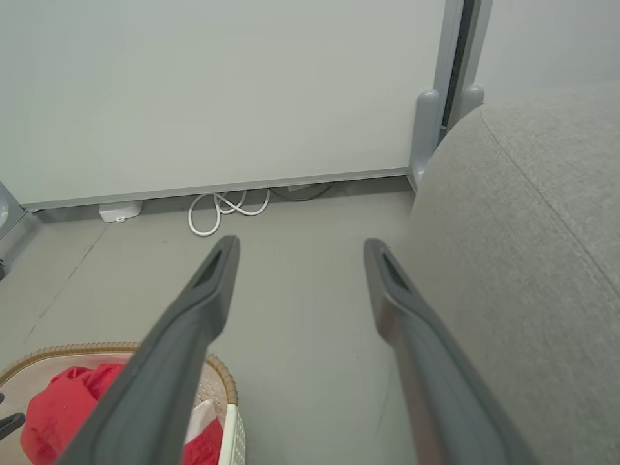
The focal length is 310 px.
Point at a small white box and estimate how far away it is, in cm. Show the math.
Location: (119, 210)
Edges: (100, 214), (141, 210)
Size in pixels = √((141 - 100)² + (214 - 210)²) = 41 px
Physical size ≈ 9.8 cm
Depth = focal length × physical size / size in pixels = 310 × 9.8 / 41 = 74.1 cm
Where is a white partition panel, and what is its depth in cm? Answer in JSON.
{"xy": [184, 97], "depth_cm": 57.4}
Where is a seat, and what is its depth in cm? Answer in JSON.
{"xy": [571, 227], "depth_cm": 17.5}
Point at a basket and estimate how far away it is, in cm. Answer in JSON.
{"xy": [219, 375], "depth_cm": 32.2}
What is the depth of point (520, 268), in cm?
19.1
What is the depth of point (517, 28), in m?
0.49
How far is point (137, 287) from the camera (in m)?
0.62
